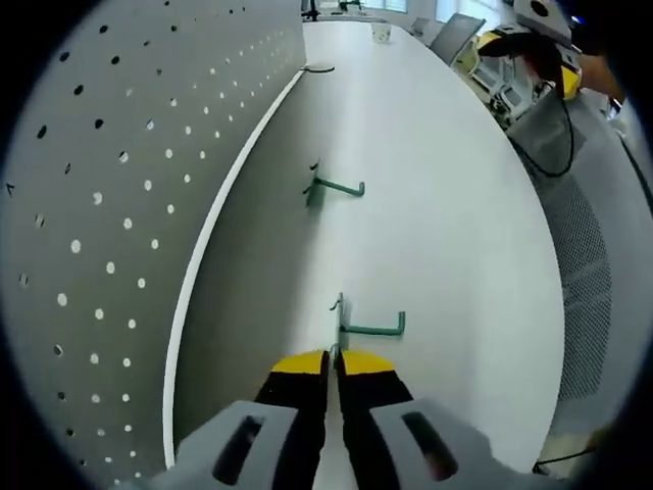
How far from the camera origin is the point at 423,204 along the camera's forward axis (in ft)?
0.54

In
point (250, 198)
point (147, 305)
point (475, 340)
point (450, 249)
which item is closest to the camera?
point (147, 305)

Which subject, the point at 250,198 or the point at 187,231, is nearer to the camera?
the point at 187,231

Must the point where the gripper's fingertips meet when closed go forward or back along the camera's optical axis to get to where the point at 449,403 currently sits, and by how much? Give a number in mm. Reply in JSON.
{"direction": "back", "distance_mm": 24}

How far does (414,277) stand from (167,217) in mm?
171

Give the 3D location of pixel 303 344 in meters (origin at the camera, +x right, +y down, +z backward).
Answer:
(-0.016, 0.059, -0.124)

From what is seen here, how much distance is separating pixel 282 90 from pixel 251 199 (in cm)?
20.1

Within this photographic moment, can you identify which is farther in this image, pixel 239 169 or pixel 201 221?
pixel 239 169

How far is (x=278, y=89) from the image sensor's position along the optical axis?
0.760ft

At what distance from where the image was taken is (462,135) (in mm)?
210

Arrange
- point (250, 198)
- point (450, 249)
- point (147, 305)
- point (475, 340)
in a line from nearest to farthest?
point (147, 305)
point (475, 340)
point (450, 249)
point (250, 198)

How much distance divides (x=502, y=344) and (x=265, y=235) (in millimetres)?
203

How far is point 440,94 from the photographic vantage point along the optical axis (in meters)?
0.26

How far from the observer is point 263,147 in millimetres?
201

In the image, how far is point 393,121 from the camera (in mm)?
216

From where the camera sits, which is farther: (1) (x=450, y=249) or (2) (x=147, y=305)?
(1) (x=450, y=249)

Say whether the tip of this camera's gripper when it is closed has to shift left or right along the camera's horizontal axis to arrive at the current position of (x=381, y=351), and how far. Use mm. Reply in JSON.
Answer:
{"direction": "right", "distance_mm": 35}

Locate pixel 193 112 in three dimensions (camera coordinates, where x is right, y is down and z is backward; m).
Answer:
(-0.096, -0.096, -0.107)

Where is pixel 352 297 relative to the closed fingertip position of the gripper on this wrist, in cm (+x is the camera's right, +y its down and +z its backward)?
(1.7, -1.9, -1.2)

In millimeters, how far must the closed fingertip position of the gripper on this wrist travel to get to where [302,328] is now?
15

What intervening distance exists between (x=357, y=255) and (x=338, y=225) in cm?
2.8

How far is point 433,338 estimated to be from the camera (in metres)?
0.12

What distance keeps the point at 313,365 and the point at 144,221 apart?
121mm

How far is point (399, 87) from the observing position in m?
0.27

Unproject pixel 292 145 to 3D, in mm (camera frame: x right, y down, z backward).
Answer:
(-38, -105, -200)

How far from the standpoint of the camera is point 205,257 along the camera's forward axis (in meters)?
0.15

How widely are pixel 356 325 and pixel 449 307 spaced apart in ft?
0.22
